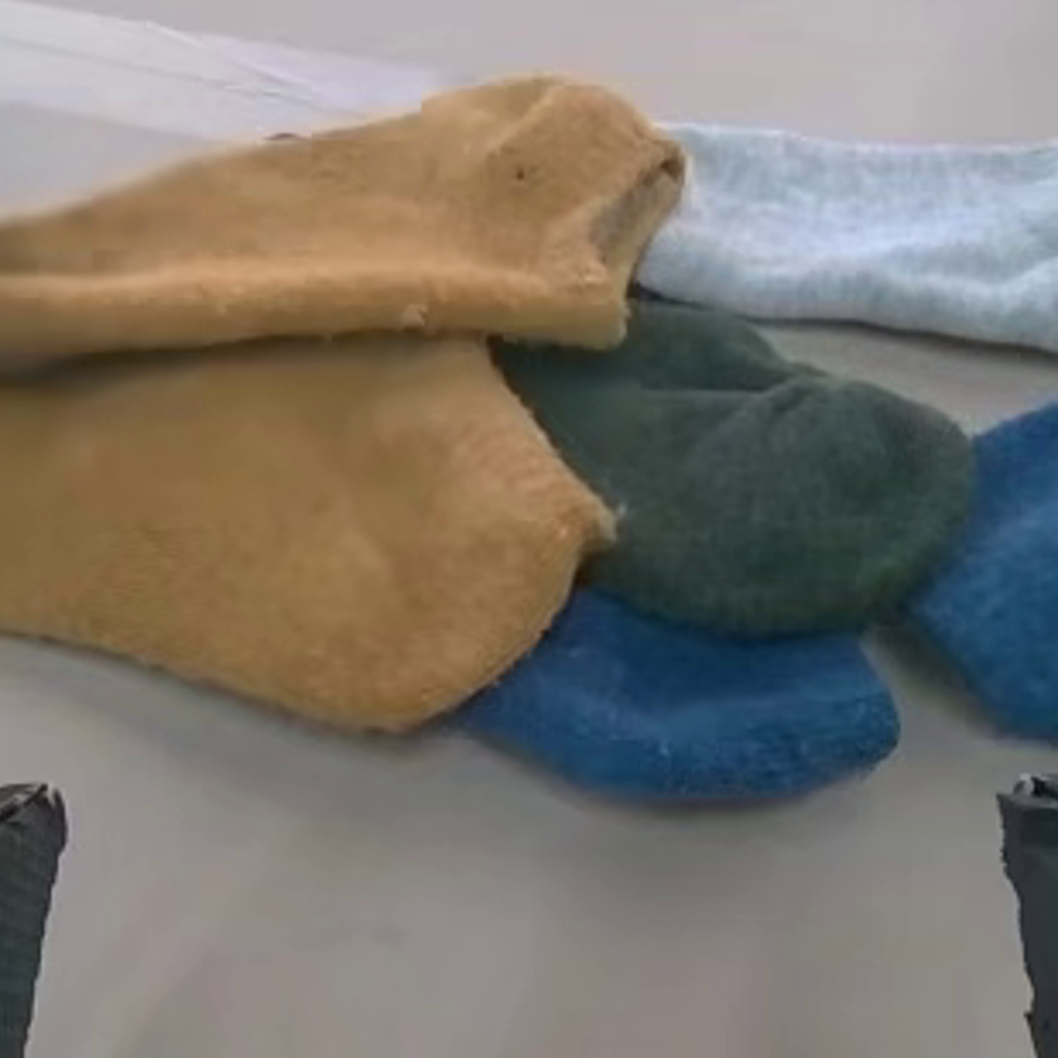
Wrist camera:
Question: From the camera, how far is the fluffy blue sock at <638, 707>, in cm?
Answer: That's 20.0 centimetres.

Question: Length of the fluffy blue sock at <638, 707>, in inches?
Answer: Maybe 2.3 inches.

